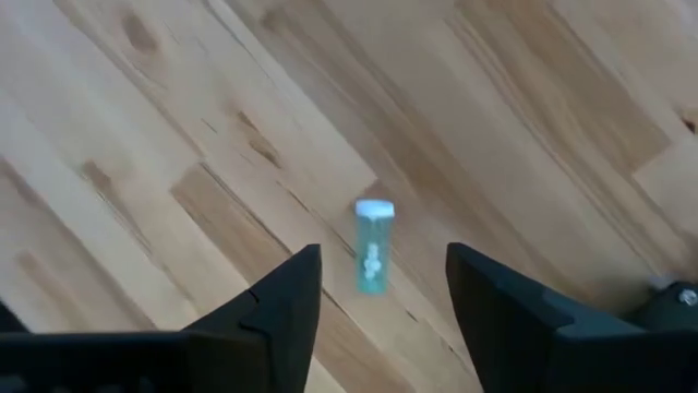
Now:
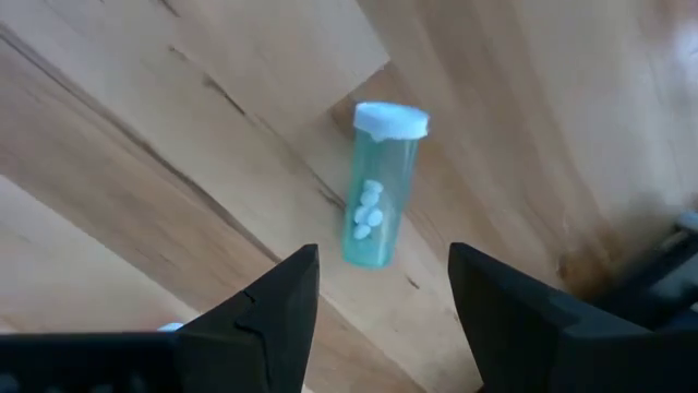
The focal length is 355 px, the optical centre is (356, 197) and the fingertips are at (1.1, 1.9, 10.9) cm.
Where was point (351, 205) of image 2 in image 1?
[360, 257]
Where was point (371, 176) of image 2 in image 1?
[371, 241]
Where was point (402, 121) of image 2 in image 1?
[378, 208]
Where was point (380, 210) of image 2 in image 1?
[378, 261]
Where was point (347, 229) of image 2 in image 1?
[359, 272]
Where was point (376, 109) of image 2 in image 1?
[366, 203]
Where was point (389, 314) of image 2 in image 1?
[397, 337]
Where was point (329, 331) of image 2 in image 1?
[361, 349]
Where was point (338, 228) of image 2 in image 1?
[355, 271]
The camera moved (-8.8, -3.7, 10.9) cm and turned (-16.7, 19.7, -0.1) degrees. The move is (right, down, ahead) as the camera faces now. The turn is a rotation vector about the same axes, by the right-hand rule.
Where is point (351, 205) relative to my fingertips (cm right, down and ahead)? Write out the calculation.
In image 1: (360, 257)
Lens distortion: small
With the camera's turn undone = (360, 257) rotated by (16.7, -19.7, 0.1) degrees = (233, 152)
Parallax in x = 233 - 351 = -118 px
Pixels from centre = 233 - 356 = -123 px
Depth = (focal length × move right - pixels from centre × move ahead) / parallax = (355 × (-8.8) - (-123) × 10.9) / (-118) = (-3124 - (-1340.7)) / (-118) = -1783.3 / (-118) = 15.1 cm
Right of the camera = (x - centre x) × depth / focal length = (351 - 356) × 15.1 / 355 = -0.2 cm
Down from the camera = (y - centre y) × depth / focal length = (205 - 197) × 15.1 / 355 = 0.3 cm
From the fingertips = (right, down, depth) - fingertips = (-0.2, 0.3, 15.1) - (1.1, 1.9, 10.9) = (-1.3, -1.6, 4.2) cm
Between the fingers? no
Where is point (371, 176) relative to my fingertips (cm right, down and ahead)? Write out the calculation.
In image 1: (371, 241)
Lens distortion: small
With the camera's turn undone = (371, 241) rotated by (16.7, -19.7, 0.1) degrees = (244, 135)
Parallax in x = 244 - 371 = -127 px
Pixels from centre = 244 - 356 = -112 px
Depth = (focal length × move right - pixels from centre × move ahead) / parallax = (355 × (-8.8) - (-112) × 10.9) / (-127) = (-3124 - (-1220.8)) / (-127) = -1903.2 / (-127) = 15.0 cm
Right of the camera = (x - centre x) × depth / focal length = (371 - 356) × 15.0 / 355 = 0.6 cm
Down from the camera = (y - centre y) × depth / focal length = (176 - 197) × 15.0 / 355 = -0.9 cm
From the fingertips = (right, down, depth) - fingertips = (0.6, -0.9, 15.0) - (1.1, 1.9, 10.9) = (-0.5, -2.8, 4.1) cm
Between the fingers? no
